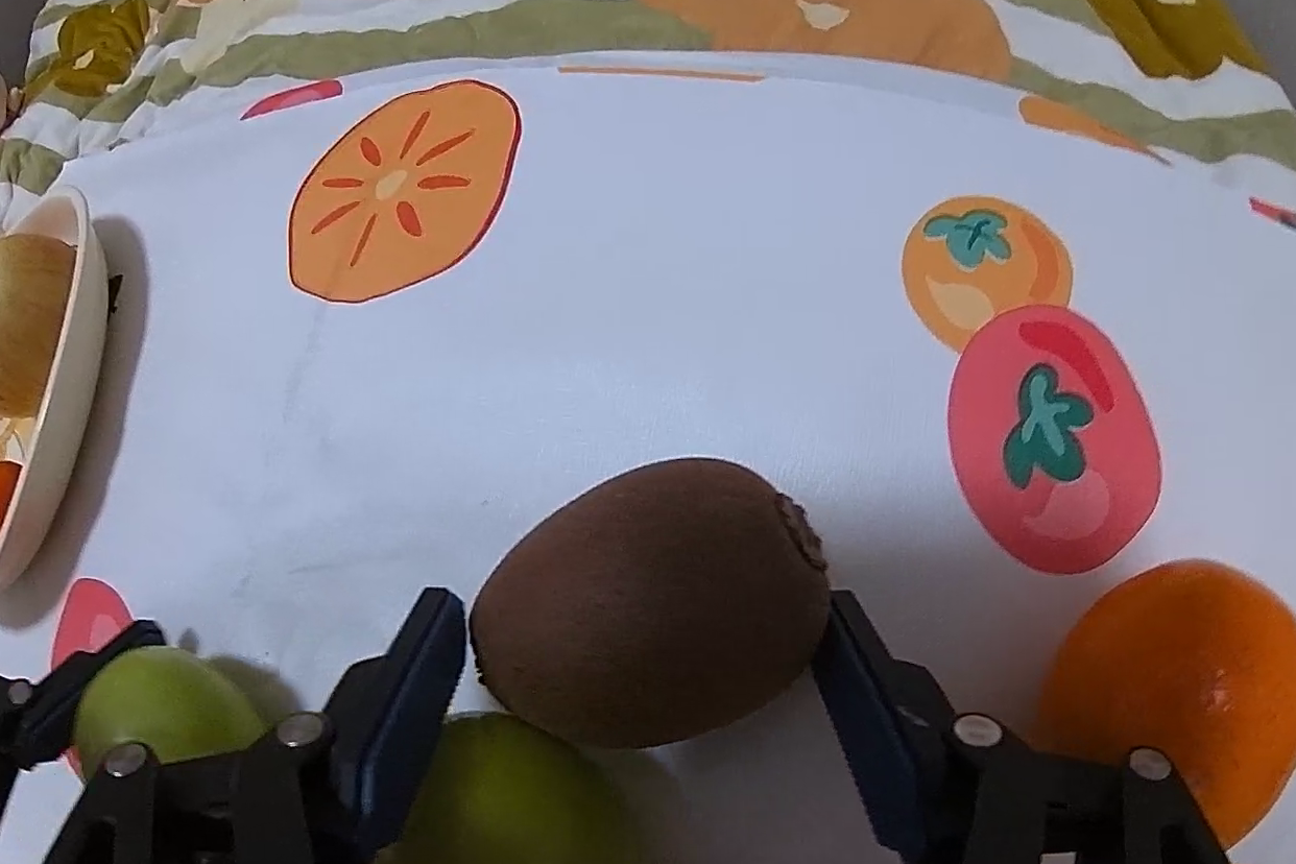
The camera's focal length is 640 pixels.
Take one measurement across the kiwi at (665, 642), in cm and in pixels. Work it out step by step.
Real size ≈ 4.6 cm
Edges: (590, 491), (710, 730)
Size in the image = √((710 − 590)² + (730 − 491)²) = 267 px
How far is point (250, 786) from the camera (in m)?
0.059
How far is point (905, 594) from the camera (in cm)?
12.2
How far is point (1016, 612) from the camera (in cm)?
11.5
